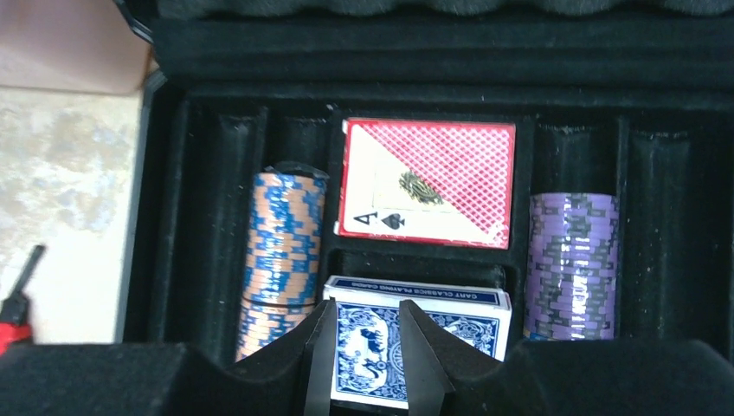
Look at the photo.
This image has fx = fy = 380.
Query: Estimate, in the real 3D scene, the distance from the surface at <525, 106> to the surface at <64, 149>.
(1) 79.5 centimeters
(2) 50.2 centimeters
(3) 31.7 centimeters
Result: 3
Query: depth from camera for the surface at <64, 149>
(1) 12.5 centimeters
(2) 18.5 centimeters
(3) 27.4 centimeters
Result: 3
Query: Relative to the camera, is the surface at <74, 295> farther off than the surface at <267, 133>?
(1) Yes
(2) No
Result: 1
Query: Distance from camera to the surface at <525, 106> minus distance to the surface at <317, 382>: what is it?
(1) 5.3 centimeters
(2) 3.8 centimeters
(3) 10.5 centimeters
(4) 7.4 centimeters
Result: 3
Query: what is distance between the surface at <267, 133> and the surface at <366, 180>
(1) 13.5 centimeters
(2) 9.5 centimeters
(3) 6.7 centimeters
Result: 3
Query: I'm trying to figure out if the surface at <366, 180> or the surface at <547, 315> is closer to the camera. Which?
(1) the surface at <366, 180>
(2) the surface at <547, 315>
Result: 2
